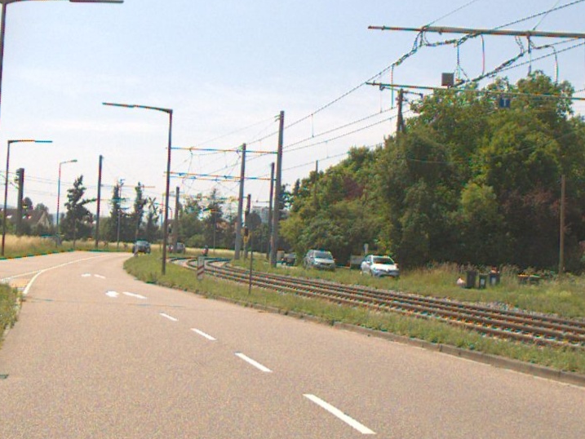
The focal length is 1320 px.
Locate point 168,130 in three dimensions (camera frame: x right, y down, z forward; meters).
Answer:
(-6.66, -4.56, 70.64)

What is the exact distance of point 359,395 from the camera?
47.3 feet

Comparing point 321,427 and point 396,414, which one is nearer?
point 321,427

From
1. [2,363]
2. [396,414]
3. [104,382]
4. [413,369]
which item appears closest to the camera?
[396,414]

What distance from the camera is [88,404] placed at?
502 inches

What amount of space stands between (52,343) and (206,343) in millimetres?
2751

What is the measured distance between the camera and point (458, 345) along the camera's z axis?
21752 millimetres

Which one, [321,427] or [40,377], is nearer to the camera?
[321,427]

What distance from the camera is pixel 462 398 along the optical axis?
14.6 meters

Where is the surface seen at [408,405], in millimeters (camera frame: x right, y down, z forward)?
(1155, 1788, 13361)

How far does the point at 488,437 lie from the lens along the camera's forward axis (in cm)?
1126

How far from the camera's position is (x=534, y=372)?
1818 cm

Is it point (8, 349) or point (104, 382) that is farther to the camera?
point (8, 349)

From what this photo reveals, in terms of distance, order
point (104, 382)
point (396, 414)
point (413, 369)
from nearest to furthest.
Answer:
point (396, 414) → point (104, 382) → point (413, 369)

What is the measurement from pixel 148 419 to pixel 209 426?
68 cm

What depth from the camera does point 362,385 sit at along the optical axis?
610 inches

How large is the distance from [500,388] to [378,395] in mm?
2067

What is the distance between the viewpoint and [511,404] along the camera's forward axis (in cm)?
1399

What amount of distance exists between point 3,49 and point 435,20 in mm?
13490

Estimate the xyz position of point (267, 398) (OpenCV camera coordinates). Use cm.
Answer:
(-27, 179, 1380)

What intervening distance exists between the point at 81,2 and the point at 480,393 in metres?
28.5

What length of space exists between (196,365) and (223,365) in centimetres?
37

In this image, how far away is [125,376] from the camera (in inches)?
623
